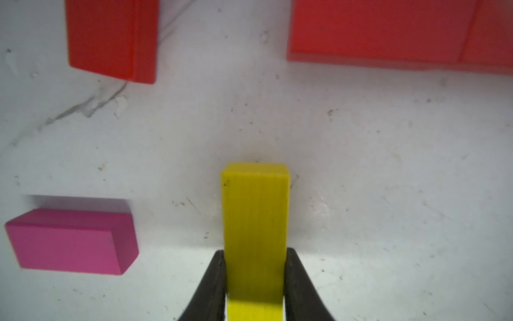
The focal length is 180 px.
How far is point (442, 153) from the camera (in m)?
0.09
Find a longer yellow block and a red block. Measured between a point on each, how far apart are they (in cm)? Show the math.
Longer yellow block: pixel (255, 185), depth ~ 7.3 cm
Red block: pixel (111, 28), depth ~ 7.0 cm
Gap across the image ~ 8.0 cm
Depth gap = 7.3 - 7.0 = 0.3 cm
Total distance = sqrt(gap across the image**2 + depth gap**2) = sqrt(8.0**2 + 0.3**2) = 8.0 cm
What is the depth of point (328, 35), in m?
0.06
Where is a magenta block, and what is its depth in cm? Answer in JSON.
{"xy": [72, 241], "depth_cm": 9.5}
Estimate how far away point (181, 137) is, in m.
0.09
